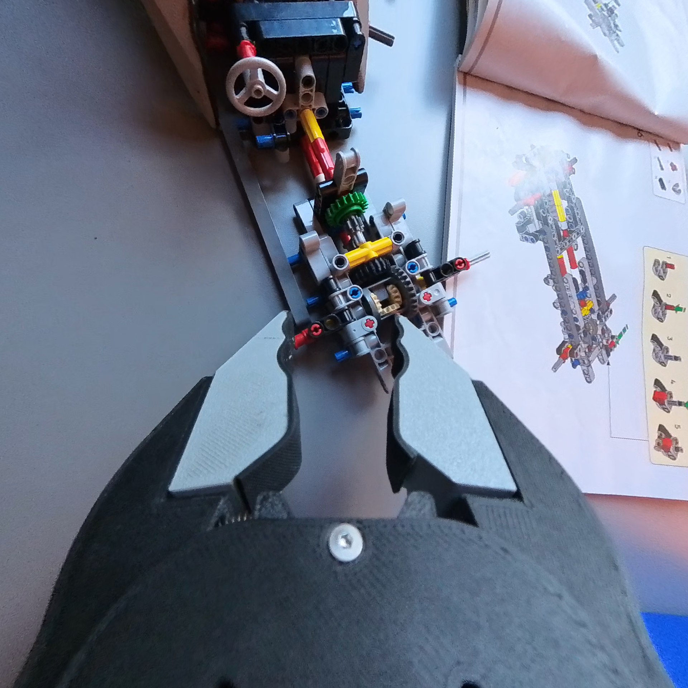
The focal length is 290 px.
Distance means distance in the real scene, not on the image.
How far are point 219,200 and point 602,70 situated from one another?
25.3cm

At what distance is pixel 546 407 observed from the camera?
17.2 centimetres

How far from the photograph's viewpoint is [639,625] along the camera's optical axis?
0.044m

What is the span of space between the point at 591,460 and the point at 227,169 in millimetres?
269

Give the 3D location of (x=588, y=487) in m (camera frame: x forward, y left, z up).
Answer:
(0.171, -0.145, -0.085)

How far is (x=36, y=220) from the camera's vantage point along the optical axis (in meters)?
0.135

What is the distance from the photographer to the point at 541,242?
0.611ft

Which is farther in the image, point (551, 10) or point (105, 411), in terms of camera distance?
point (551, 10)

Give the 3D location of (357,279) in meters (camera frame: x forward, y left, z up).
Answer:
(0.145, -0.007, 0.032)

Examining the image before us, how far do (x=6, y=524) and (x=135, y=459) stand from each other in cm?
11.4

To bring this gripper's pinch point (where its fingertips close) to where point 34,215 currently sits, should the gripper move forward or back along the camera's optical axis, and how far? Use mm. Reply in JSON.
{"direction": "back", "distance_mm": 18}

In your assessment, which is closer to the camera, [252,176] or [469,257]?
[252,176]

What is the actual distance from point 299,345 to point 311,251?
4.6 centimetres

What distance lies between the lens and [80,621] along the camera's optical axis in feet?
0.144

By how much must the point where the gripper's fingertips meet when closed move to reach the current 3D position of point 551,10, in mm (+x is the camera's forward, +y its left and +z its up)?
(18, -123, 183)

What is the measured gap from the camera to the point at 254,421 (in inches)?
3.04

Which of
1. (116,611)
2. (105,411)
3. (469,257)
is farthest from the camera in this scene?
(469,257)

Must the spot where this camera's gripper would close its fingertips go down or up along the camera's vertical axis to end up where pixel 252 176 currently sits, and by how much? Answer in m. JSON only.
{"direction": "up", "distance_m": 0.075}

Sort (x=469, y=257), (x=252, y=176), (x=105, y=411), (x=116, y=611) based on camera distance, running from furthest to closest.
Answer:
(x=469, y=257), (x=252, y=176), (x=105, y=411), (x=116, y=611)

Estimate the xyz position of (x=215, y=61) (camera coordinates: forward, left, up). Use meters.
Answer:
(0.160, 0.071, 0.156)

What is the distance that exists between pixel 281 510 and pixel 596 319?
0.224 meters

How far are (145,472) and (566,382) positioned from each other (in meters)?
0.213

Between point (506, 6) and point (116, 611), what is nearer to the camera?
point (116, 611)

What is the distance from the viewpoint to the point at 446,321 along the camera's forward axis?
0.167 meters

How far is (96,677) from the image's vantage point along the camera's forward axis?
3.7 centimetres

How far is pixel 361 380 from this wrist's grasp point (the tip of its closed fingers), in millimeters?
35

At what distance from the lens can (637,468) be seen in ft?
0.586
